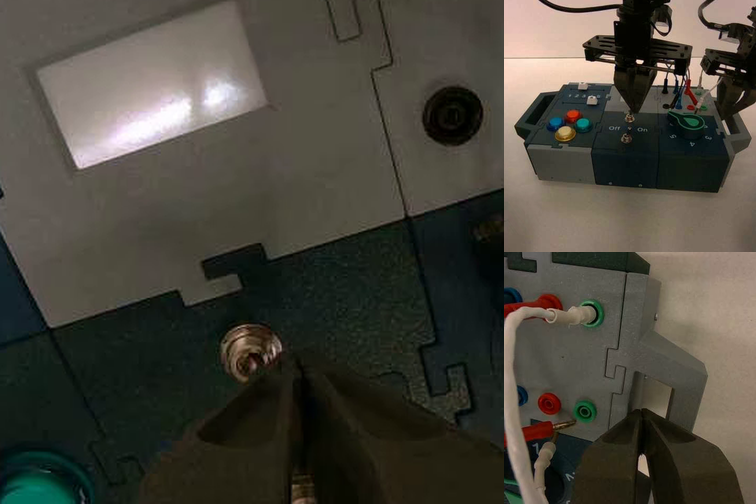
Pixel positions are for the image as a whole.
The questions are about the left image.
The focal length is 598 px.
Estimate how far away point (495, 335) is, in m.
0.16
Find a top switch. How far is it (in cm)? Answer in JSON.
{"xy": [249, 350], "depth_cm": 16.0}
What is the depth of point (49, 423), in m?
0.17
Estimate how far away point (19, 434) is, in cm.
17.1
